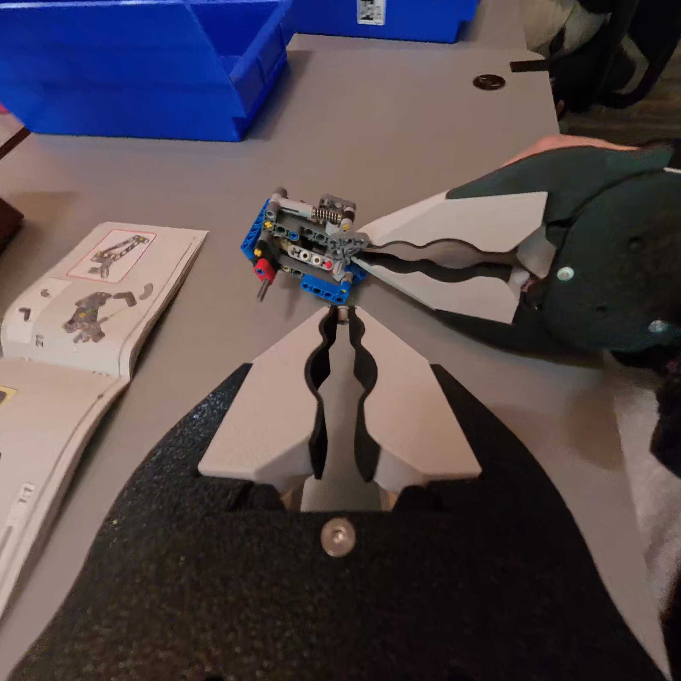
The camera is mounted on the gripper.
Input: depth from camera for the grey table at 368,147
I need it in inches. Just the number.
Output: 11.1
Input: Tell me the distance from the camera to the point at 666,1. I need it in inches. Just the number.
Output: 26.2
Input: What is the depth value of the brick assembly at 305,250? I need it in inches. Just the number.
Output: 7.1
